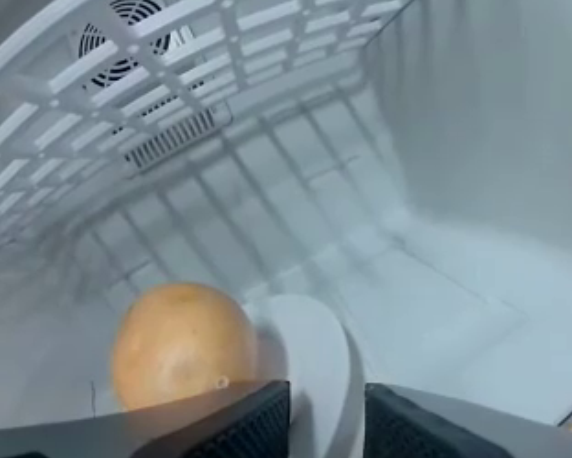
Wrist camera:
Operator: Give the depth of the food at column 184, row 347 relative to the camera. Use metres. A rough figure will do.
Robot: 0.11 metres
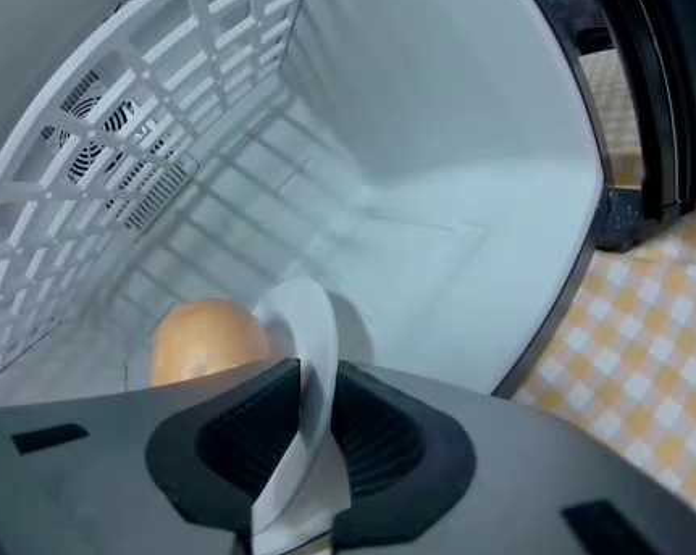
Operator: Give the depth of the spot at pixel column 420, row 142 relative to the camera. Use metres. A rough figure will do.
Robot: 0.16 metres
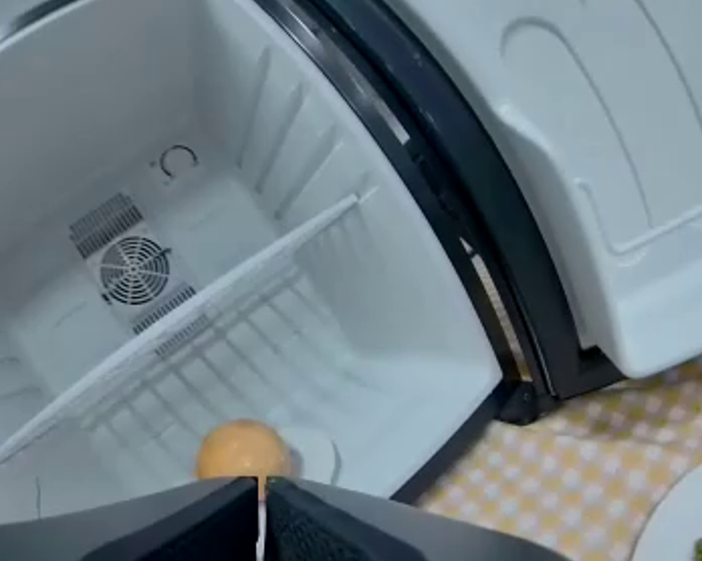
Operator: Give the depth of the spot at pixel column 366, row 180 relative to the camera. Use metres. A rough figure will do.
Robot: 0.23 metres
